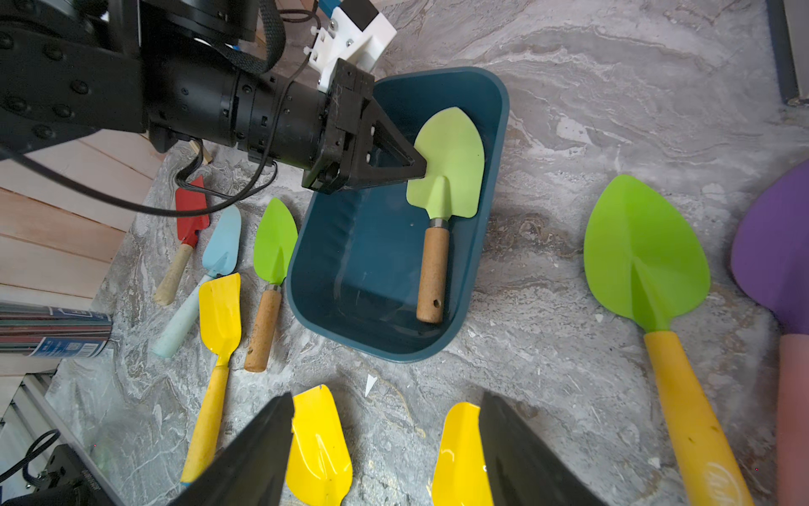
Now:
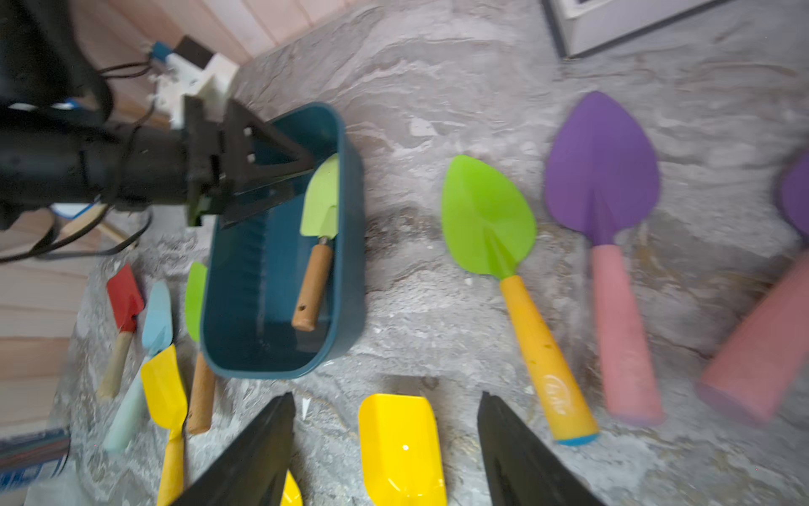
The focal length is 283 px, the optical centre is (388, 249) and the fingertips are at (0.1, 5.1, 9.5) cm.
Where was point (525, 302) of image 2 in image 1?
[685, 367]
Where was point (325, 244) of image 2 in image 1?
[442, 227]
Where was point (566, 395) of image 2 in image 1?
[737, 494]
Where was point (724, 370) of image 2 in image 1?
out of view
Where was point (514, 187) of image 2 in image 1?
[692, 233]
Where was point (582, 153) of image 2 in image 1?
[802, 218]
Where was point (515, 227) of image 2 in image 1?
[681, 279]
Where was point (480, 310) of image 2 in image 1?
[608, 355]
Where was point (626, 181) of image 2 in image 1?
out of view
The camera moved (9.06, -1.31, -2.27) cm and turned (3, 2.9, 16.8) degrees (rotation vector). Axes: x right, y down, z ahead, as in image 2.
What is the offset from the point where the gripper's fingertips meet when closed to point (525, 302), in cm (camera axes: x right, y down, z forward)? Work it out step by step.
Same point in image 1: (685, 367)
Lens distortion: small
Corrected for the turn = (685, 367) rotated by (-3, -2.9, -16.8) degrees = (683, 291)
Disparity in x = 683 - 525 = 158 px
Pixels from centre = 683 - 388 = 295 px
Depth = (focal length · move right - pixels from centre · move ahead) / disparity = (283 · 9.06 - 295 · (-2.27)) / 158 = (2563.98 - (-669.65)) / 158 = 3233.63 / 158 = 20.5 cm
Right of the camera ≈ 9.9 cm
Down from the camera ≈ 3.6 cm
Offset = (right, down, depth) - fingertips = (9.9, 3.6, 20.5) - (0.1, 5.1, 9.5) = (9.8, -1.5, 11.0) cm
Between the fingers? no
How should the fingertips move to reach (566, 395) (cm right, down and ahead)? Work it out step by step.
Same point in image 1: (737, 494)
Lens distortion: small
Corrected for the turn = (737, 494) rotated by (-3, -2.9, -16.8) degrees = (769, 395)
Disparity in x = 769 - 566 = 203 px
Pixels from centre = 769 - 388 = 381 px
Depth = (focal length · move right - pixels from centre · move ahead) / disparity = (283 · 9.06 - 381 · (-2.27)) / 203 = (2563.98 - (-864.87)) / 203 = 3428.85 / 203 = 16.9 cm
Right of the camera ≈ 10.7 cm
Down from the camera ≈ 8.1 cm
Offset = (right, down, depth) - fingertips = (10.7, 8.1, 16.9) - (0.1, 5.1, 9.5) = (10.6, 3.0, 7.4) cm
Between the fingers? no
